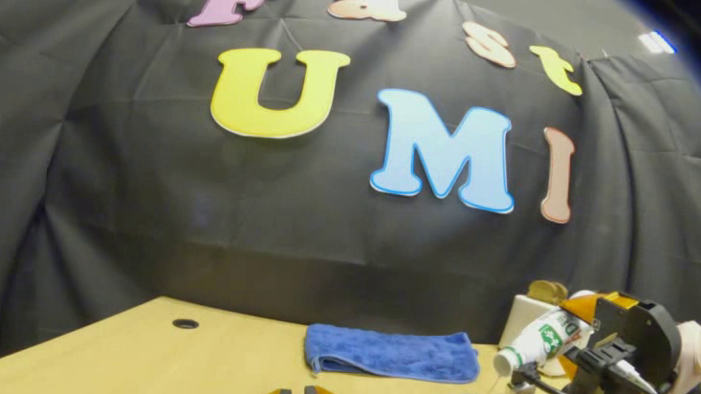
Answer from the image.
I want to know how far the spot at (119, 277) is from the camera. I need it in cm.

Approximately 60.5 cm.

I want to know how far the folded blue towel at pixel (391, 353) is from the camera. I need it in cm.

Approximately 51.4 cm.

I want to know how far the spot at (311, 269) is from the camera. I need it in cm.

Approximately 68.6 cm.

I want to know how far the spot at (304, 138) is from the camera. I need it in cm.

Approximately 74.2 cm.

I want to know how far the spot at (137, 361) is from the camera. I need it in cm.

Approximately 30.5 cm.

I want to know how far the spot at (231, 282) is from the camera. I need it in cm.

Approximately 66.7 cm.

